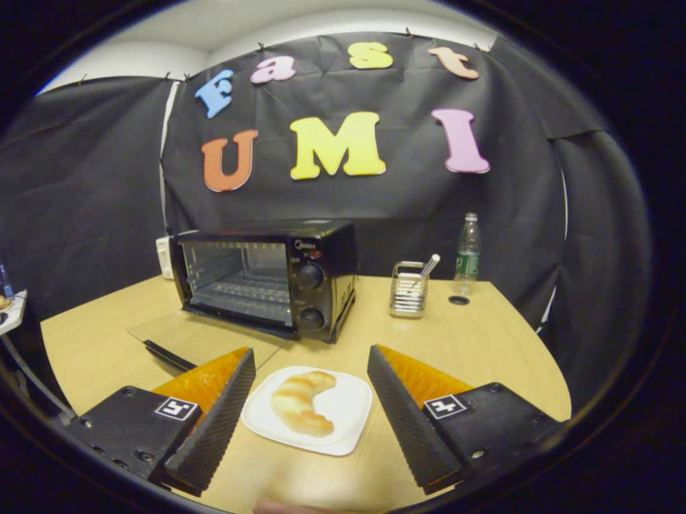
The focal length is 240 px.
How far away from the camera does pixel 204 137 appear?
0.811m

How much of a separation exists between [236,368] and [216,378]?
0.017m

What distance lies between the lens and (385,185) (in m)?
0.741

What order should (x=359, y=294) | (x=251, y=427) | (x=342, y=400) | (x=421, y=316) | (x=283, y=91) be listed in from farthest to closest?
(x=283, y=91), (x=359, y=294), (x=421, y=316), (x=342, y=400), (x=251, y=427)

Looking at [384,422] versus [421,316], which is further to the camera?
[421,316]

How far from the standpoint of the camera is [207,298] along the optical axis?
0.414 m

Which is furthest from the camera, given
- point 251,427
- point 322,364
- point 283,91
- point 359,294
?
point 283,91

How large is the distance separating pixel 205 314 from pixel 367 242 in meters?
0.567

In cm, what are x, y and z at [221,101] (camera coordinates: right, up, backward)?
(-54.3, 87.4, -76.5)

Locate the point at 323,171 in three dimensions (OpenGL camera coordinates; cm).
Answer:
(-6.2, 34.8, -77.7)

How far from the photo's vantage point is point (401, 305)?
0.458 m

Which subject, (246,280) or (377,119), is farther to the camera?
(377,119)

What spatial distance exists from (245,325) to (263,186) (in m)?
0.649

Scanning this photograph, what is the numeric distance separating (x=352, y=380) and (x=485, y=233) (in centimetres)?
70.3

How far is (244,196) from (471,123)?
0.943m

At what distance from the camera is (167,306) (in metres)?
0.461

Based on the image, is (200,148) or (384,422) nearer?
(384,422)

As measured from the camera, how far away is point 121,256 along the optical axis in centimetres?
74.0

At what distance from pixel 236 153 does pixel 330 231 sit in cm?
77.1

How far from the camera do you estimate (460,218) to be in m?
0.707

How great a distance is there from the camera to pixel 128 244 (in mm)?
755

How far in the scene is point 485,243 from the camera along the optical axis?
0.700 m

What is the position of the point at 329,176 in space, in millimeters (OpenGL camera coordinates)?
(-42, 323, -775)
